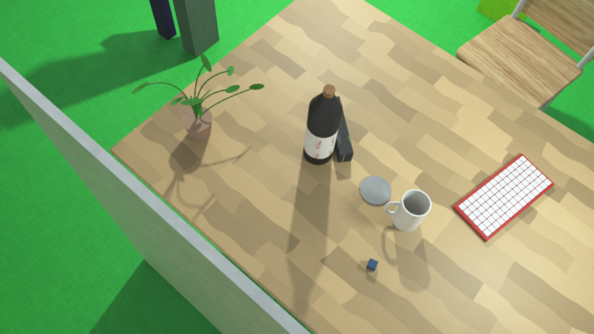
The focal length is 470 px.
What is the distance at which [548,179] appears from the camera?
1405mm

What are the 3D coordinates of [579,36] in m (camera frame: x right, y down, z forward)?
(1.230, -0.567, 2.061)

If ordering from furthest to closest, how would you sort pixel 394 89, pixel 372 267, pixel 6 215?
pixel 6 215, pixel 394 89, pixel 372 267

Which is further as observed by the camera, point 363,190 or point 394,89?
point 394,89

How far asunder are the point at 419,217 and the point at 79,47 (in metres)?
2.21

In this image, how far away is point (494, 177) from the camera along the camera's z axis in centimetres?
140.0

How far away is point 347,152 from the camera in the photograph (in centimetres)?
137.2

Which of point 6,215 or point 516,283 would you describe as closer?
point 516,283

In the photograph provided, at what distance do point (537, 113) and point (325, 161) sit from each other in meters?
0.73

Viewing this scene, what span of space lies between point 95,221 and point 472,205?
163.8cm

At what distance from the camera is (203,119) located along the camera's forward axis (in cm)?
136.1

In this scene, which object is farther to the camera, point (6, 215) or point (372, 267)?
point (6, 215)

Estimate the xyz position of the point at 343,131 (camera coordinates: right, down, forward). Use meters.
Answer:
(0.139, -0.105, 1.405)

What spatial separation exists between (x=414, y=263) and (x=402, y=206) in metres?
0.17

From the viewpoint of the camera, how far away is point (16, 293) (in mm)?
1992

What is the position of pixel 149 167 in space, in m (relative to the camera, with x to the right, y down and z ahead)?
(-0.427, 0.001, 1.370)

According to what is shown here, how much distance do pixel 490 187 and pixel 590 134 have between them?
1544mm

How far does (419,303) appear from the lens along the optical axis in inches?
48.39

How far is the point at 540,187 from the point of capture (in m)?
1.39

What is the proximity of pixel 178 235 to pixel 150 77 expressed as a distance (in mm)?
1938

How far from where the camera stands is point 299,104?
1.50 meters

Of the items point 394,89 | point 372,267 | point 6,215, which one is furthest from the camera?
point 6,215

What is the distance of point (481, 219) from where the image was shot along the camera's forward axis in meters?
1.33
